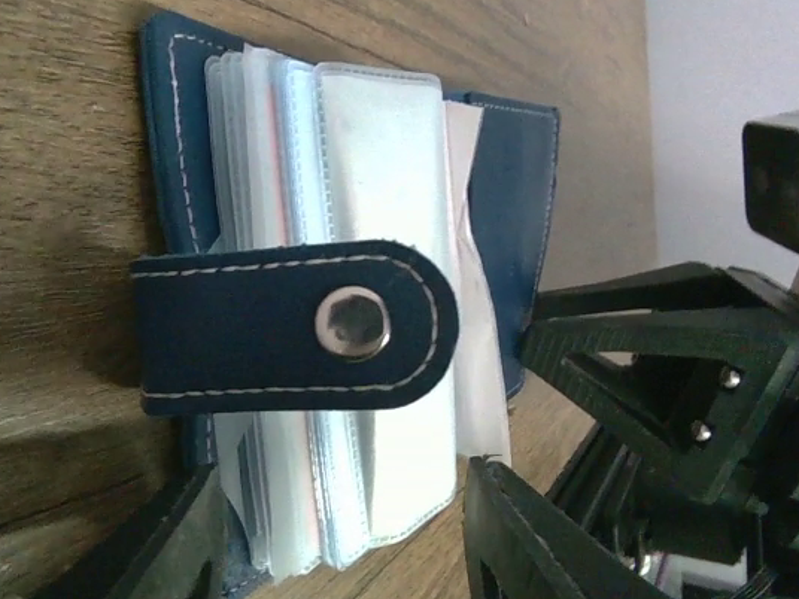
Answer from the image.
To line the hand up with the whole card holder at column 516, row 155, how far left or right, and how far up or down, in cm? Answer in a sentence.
Adjust 5.4cm to the right and 3.2cm up.
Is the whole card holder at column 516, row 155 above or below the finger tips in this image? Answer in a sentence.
The whole card holder at column 516, row 155 appears above the finger tips in the image.
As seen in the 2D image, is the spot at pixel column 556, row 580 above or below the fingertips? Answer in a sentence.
The spot at pixel column 556, row 580 appears below the fingertips in the 2D image.
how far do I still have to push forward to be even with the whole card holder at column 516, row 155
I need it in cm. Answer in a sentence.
It's 11.0cm.
